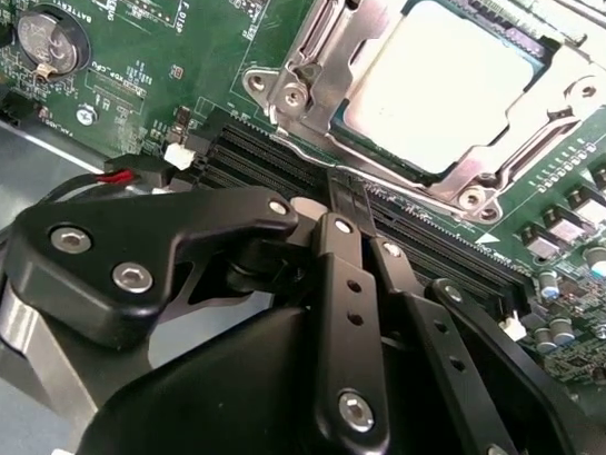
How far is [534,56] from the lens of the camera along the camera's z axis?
11.7 centimetres

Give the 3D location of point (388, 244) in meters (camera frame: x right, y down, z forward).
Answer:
(0.025, 0.005, 0.129)

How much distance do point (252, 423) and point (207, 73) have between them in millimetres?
115

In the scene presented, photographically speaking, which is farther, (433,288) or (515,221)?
(515,221)

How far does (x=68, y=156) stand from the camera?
0.562 feet

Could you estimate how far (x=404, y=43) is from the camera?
0.118 m

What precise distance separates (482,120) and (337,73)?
0.147 ft

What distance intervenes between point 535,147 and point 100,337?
0.423ft

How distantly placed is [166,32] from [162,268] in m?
0.093

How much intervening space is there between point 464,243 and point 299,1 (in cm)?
10.6

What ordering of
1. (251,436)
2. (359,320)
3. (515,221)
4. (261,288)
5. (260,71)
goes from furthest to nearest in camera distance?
(515,221), (260,71), (261,288), (359,320), (251,436)

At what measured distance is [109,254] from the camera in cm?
7.4

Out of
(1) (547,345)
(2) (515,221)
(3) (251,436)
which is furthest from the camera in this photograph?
(1) (547,345)

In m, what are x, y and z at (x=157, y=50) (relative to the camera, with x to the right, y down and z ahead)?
(-0.047, -0.058, 0.141)

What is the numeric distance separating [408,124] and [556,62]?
41 millimetres

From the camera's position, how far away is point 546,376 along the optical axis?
0.099 metres

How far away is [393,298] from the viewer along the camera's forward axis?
106mm

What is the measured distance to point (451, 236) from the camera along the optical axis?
0.557ft

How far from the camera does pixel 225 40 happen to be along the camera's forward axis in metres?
0.135

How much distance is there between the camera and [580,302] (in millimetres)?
181

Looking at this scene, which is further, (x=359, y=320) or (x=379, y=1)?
(x=379, y=1)

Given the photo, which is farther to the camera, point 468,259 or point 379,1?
point 468,259

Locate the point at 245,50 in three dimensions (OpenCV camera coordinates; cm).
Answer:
(-1.8, -5.5, 13.6)
